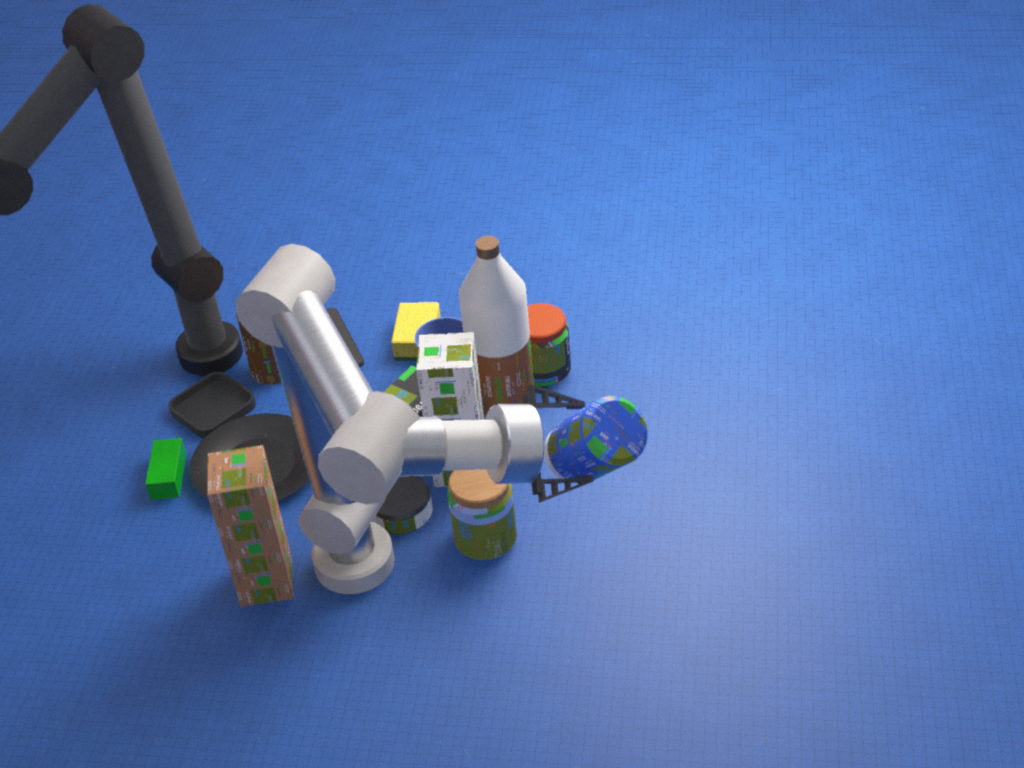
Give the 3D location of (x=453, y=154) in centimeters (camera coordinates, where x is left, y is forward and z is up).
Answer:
(10.2, 265.2, 40.0)

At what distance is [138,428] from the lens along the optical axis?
86.12 inches

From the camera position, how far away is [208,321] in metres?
2.220

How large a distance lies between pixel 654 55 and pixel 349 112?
1.904ft

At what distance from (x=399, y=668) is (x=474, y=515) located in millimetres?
208

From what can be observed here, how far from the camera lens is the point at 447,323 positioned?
219.8cm

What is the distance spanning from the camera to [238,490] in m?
1.790

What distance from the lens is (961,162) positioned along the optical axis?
2.524 meters

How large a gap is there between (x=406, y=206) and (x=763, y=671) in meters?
1.093

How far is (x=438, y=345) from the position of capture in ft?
6.385

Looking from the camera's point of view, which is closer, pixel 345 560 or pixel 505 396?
pixel 345 560

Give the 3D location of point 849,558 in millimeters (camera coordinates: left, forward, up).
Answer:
(-424, 1912, -219)

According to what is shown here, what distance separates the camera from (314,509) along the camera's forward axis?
6.044 ft

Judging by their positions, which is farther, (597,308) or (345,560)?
(597,308)

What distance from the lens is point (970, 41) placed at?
2805 millimetres

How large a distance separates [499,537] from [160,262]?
652mm

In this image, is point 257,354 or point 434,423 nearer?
point 434,423

